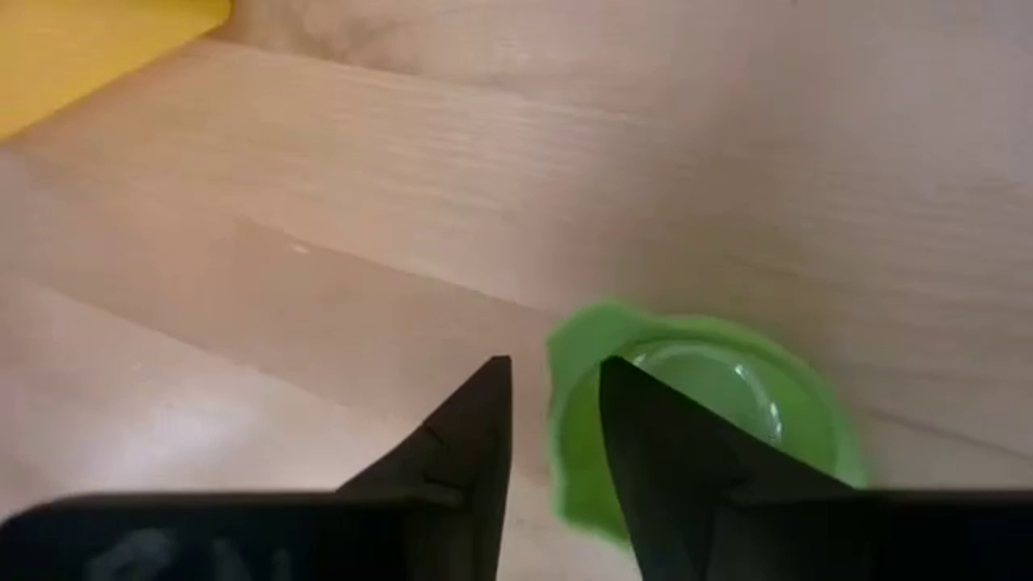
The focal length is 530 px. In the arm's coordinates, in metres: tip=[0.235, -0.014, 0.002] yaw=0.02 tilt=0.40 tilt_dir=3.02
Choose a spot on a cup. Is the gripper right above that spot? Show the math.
Cup: pixel (727, 381)
Spot straight below the gripper: (586, 354)
Offset right in the picture ≈ 0.031 m
Offset up in the picture ≈ -0.001 m
Picture right, in the arm's axes = (cos(yaw), sin(yaw)) = (cos(0.02), sin(0.02)) = (1.000, 0.020)
Picture up, in the arm's axes = (-sin(yaw), cos(yaw)) = (-0.020, 1.000)
Move = offset right · picture right + offset up · picture up = 0.031 · (1.000, 0.020) + (-0.001) · (-0.020, 1.000) = (0.031, 0.000) m
Target = tip + move = (0.235, -0.014) + (0.031, 0.000) = (0.266, -0.014) m
Distance to move = √(0.031² + 0.000²) = 0.031 m
Lined up (within 0.02 m)? 0.031 ≥ 0.02, so no
